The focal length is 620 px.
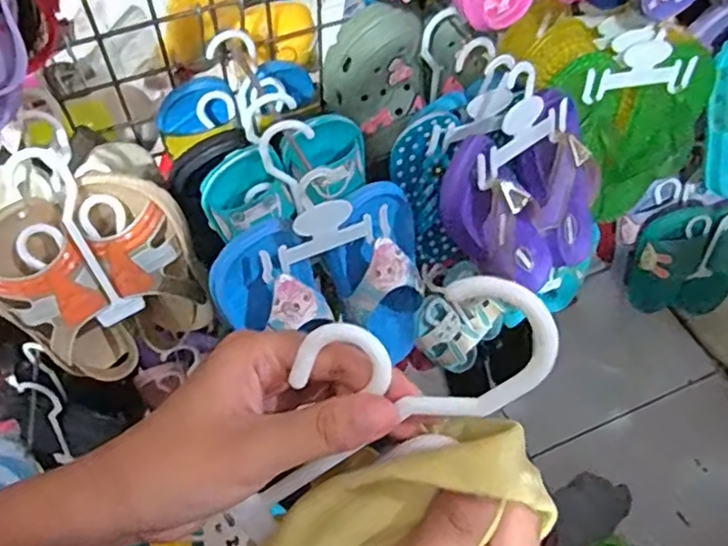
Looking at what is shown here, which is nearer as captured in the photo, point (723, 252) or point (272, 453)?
point (272, 453)

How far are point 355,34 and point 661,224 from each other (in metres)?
0.541

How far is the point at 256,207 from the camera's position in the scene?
514 millimetres

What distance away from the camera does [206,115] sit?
59.1 cm

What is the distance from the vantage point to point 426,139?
0.561m

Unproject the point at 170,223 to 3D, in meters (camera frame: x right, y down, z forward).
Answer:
(-0.167, -0.043, 0.535)

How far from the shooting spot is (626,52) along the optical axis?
60.6 centimetres

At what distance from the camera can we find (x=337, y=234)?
50.5 centimetres

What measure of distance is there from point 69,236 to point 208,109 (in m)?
0.177

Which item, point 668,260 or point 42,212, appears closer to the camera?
point 42,212

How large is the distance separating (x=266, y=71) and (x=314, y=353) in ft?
1.380

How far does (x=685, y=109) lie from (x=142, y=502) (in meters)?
0.646

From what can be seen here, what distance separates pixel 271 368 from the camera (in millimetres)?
240

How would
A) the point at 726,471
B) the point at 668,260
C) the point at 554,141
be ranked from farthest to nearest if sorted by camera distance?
the point at 726,471
the point at 668,260
the point at 554,141

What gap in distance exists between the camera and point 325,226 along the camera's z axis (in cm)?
49.5

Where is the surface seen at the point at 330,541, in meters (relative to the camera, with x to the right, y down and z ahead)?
(-0.013, 0.103, 0.240)

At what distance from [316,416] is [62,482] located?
101 millimetres

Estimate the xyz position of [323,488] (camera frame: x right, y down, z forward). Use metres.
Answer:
(-0.016, 0.085, 0.245)

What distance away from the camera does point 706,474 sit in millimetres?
1022

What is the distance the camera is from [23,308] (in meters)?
0.506

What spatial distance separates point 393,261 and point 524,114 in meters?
0.164

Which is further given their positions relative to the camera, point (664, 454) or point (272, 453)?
point (664, 454)

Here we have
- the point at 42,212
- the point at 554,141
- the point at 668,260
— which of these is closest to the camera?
the point at 42,212
